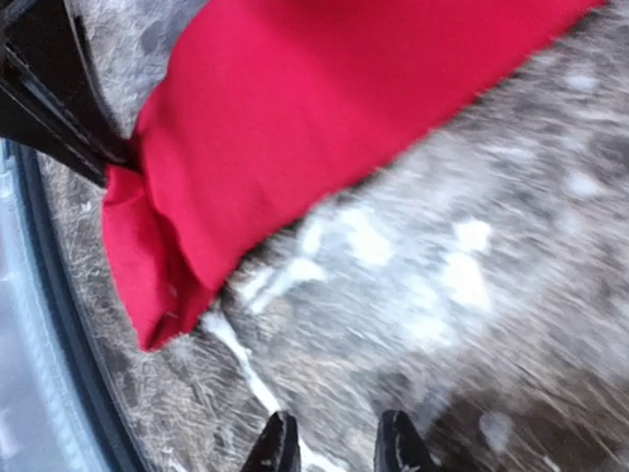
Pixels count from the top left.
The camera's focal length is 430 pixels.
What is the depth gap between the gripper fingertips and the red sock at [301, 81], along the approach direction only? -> 55 mm
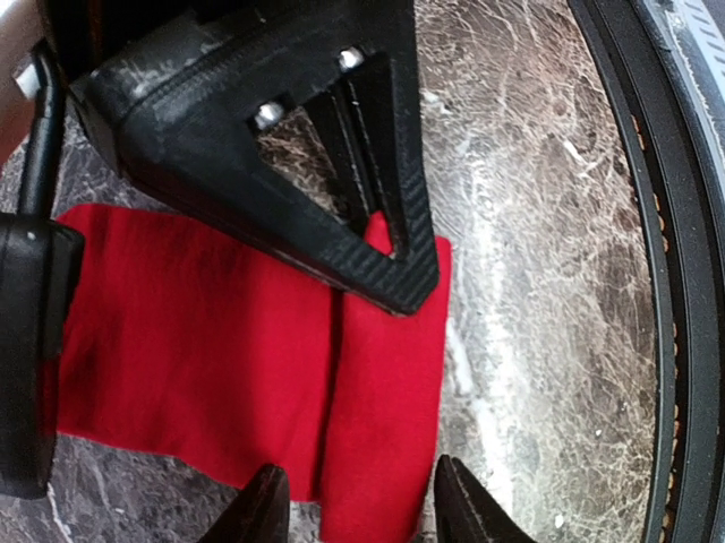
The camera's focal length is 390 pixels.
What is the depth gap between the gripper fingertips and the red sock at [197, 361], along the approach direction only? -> 28 mm
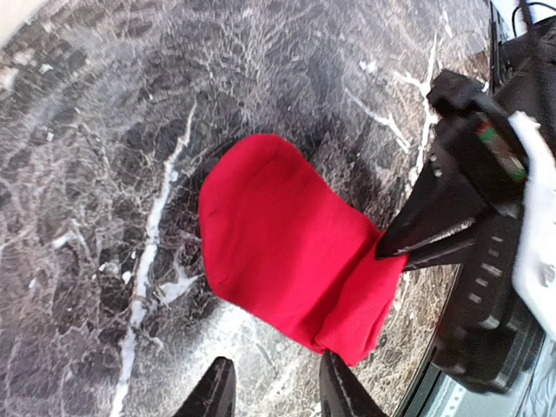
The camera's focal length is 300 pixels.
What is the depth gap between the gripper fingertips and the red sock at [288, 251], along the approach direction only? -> 62 mm
